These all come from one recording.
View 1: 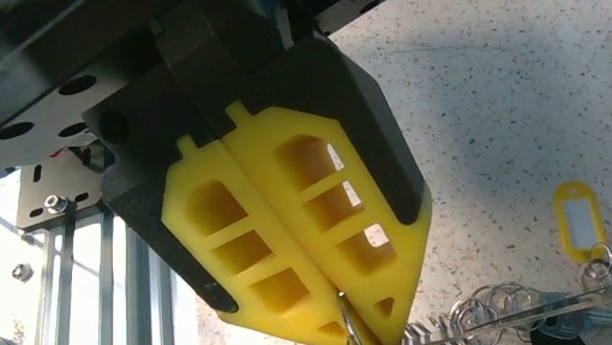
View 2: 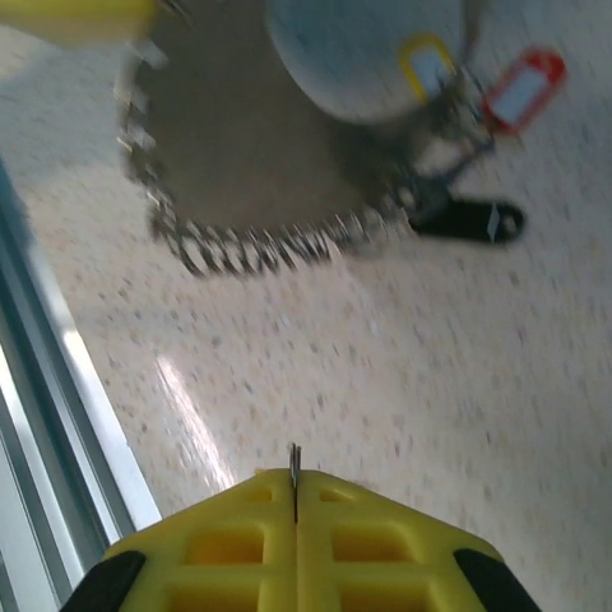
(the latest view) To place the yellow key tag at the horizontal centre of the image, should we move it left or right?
left
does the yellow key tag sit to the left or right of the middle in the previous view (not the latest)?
right
